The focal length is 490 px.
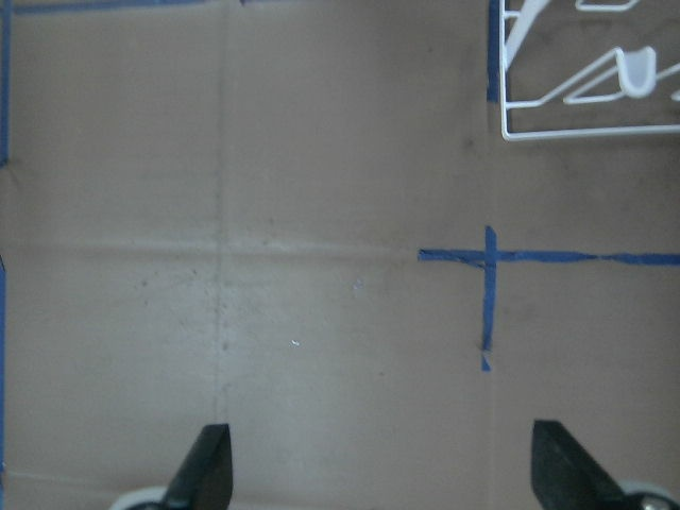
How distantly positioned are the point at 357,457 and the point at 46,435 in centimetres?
32.1

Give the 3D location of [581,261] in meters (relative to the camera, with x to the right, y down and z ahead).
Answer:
(0.207, 0.006, 0.428)

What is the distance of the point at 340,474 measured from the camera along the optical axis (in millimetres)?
459

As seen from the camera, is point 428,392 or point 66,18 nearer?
point 428,392

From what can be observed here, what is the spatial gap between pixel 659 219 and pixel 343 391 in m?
0.313

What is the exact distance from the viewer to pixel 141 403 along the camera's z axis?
1.601 ft

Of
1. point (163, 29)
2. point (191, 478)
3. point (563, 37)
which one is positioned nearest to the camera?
point (191, 478)

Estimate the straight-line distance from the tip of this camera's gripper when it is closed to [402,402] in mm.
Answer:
304

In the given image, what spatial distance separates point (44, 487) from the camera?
0.504m

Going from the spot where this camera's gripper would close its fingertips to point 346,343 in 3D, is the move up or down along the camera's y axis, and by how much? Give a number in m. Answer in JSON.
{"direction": "down", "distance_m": 0.025}

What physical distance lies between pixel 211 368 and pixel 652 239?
413 mm

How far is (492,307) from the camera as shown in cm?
43.9

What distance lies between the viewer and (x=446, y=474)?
1.460 ft

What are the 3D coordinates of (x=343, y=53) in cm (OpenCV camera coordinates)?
(0.1, -18.6, 45.7)

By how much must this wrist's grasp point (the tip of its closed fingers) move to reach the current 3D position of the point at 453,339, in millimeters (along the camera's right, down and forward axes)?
(88, 18, 284)

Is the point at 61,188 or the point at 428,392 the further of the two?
the point at 61,188

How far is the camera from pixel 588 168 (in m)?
0.427

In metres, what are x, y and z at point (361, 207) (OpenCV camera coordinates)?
(0.018, -0.044, 0.455)

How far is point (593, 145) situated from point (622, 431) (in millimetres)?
248

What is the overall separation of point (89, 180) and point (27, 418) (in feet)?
0.834

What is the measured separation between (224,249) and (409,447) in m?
0.253

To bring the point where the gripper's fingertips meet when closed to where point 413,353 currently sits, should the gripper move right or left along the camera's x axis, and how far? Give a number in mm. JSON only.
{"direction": "right", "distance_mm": 53}

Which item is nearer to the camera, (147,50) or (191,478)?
(191,478)

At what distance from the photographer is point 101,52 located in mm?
491

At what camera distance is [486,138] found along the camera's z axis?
43.9 centimetres

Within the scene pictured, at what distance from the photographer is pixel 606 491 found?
0.110m

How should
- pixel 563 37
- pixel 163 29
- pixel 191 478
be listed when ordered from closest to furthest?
1. pixel 191 478
2. pixel 563 37
3. pixel 163 29
